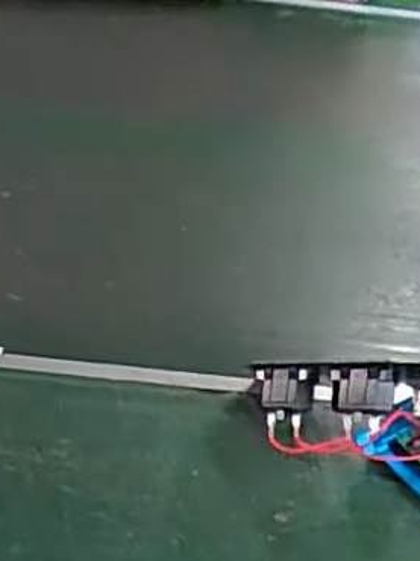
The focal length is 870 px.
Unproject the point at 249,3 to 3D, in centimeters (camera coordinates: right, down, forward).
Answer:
(5.4, -39.7, 136.0)

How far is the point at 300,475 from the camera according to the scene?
597mm

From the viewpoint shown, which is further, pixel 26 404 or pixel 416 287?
pixel 416 287

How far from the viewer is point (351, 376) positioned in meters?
0.588

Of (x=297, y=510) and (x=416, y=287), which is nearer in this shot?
(x=297, y=510)

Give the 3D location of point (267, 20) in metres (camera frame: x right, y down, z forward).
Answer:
(0.079, -0.368, 1.344)

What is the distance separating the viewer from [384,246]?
2.954 feet

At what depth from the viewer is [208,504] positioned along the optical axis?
0.569m

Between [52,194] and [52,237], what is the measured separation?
0.046 meters

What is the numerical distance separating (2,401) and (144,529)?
0.472 feet

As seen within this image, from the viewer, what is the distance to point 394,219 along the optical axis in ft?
3.059

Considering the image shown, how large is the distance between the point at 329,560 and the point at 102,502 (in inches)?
5.98

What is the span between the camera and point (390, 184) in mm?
1006

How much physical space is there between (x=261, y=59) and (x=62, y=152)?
585 mm

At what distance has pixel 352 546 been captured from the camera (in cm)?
55.8

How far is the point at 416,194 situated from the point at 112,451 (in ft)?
1.695

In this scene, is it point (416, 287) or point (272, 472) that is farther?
point (416, 287)

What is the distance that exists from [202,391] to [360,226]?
14.24 inches

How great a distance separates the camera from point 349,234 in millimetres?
950

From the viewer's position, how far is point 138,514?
0.555 metres

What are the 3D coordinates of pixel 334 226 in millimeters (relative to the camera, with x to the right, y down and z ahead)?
(130, -54, 959)
